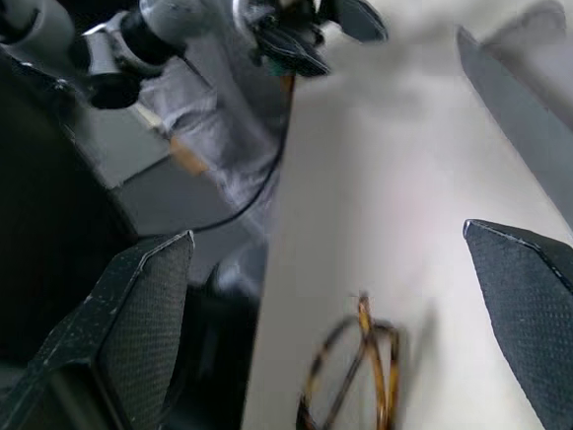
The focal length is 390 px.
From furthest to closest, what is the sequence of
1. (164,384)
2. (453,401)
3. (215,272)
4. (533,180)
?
1. (215,272)
2. (533,180)
3. (453,401)
4. (164,384)

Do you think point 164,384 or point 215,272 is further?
point 215,272

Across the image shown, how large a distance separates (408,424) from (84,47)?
390 mm

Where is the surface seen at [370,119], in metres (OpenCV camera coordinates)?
(0.065, -0.074, 0.301)

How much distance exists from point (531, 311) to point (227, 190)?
869mm

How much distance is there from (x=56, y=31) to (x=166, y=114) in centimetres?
51.3

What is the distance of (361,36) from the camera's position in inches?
11.37

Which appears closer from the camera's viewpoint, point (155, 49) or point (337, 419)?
point (337, 419)

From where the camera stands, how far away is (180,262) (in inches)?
3.63

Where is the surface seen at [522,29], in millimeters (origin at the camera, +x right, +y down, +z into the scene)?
(160, -126, 259)

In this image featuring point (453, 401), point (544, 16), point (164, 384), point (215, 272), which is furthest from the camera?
point (215, 272)

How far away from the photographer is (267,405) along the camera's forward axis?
0.196 meters

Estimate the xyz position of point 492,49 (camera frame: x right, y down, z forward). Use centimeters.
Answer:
(14.2, -11.3, 26.3)

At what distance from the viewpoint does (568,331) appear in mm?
63

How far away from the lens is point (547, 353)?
6.8 cm

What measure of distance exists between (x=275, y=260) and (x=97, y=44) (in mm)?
272

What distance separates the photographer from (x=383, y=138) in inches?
10.92

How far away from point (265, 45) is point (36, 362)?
279 mm

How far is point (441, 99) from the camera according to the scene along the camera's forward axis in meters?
0.266

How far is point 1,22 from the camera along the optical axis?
298mm

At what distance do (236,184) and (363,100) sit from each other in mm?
611

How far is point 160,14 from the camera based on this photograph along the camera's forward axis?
328mm

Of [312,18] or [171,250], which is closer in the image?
[171,250]
